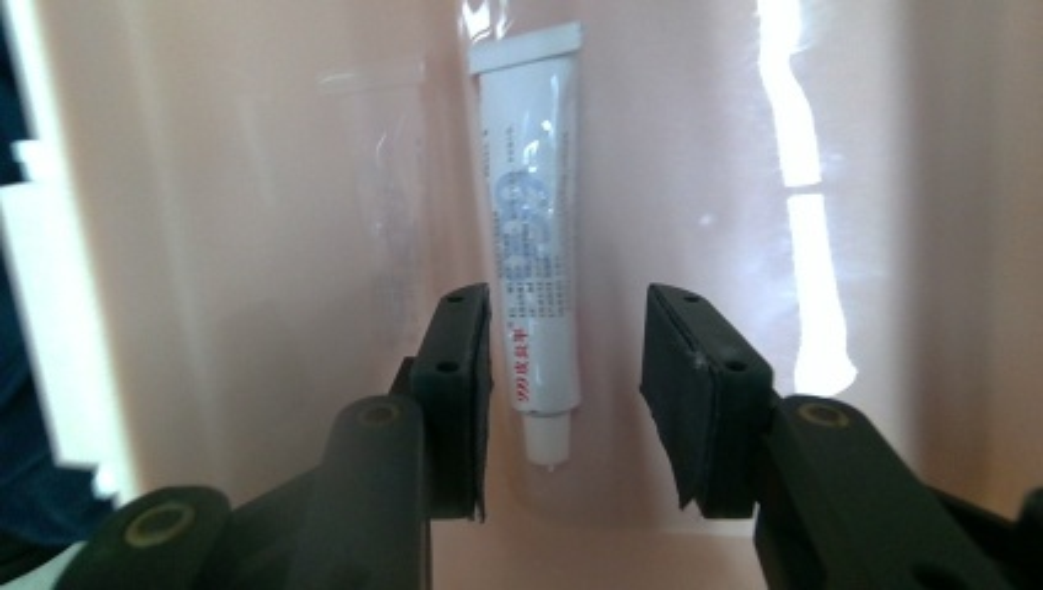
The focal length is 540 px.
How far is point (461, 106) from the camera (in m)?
0.173
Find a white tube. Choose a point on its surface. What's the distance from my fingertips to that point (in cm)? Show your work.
Where the fingertips would meet: at (562, 325), depth ≈ 11.2 cm
White tube: at (535, 247), depth ≈ 15.6 cm
Ahead = object depth − fingertip depth = 15.6 − 11.2 = 4.4 cm
Right of the fingertips ≈ -0.5 cm
Down from the fingertips ≈ -2.0 cm
Distance = √(ahead² + right² + down²) = √(4.4² + (-0.5)² + (-2.0)²) = 4.9 cm
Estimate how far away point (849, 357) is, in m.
0.157
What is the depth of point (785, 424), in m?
0.067
